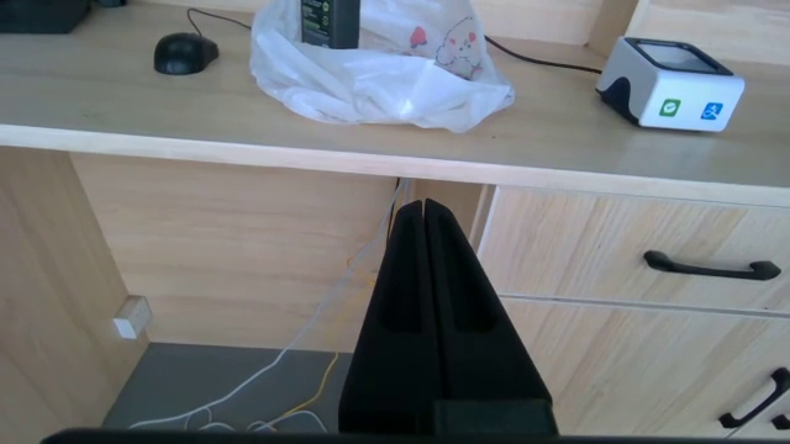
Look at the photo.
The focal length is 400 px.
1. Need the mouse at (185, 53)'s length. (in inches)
3 in
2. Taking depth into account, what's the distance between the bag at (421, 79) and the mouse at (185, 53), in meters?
0.30 m
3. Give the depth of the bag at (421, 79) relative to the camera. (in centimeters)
28 cm
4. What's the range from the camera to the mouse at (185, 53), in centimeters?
44 cm
